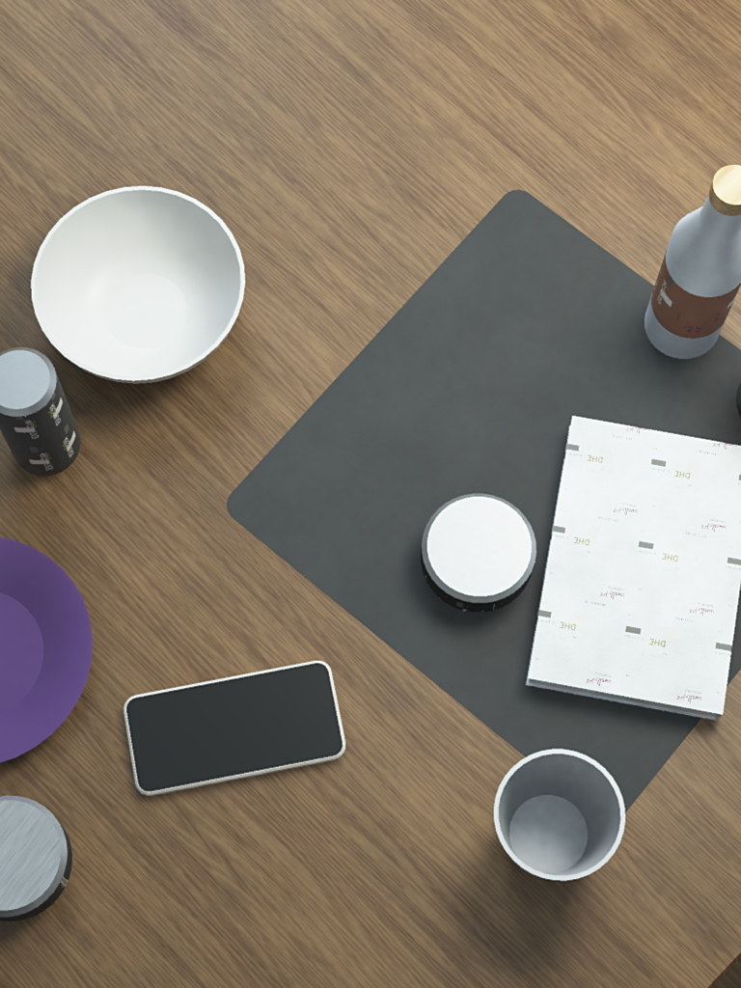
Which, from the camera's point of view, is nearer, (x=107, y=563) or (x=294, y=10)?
(x=107, y=563)

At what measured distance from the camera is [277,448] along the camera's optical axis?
4.953 ft

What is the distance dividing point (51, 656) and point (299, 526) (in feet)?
0.69

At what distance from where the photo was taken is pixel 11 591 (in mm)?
1466

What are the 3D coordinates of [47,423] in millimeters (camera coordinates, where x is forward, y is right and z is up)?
(1408, -232, 51)

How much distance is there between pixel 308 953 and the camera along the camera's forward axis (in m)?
1.39

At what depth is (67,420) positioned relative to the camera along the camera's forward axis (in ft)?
4.73

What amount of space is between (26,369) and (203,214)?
21.6 centimetres

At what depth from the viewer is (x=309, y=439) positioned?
59.53 inches

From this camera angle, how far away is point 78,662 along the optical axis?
1.44 m

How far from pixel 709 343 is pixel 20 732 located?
602 millimetres

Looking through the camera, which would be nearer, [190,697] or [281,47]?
[190,697]

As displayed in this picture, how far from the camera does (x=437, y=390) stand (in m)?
1.53

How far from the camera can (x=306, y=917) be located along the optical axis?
1394mm

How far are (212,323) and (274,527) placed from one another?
0.17 meters

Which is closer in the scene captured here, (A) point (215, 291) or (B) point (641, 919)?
(B) point (641, 919)

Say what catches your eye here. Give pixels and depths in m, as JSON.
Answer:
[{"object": "bowl", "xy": [138, 284], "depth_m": 1.551}, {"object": "cup", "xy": [559, 814], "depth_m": 1.415}]

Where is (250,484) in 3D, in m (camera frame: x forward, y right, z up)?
(1.500, -0.092, 0.007)
